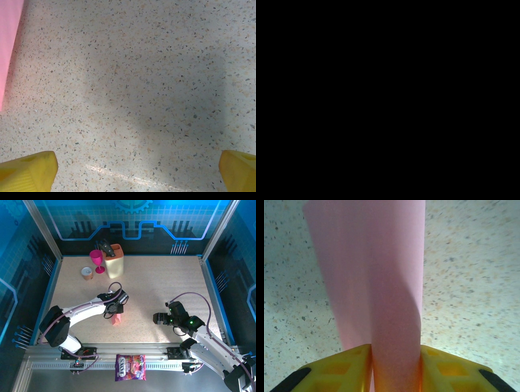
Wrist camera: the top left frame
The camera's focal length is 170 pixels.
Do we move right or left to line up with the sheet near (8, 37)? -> left
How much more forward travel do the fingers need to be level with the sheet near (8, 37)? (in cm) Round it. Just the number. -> 20
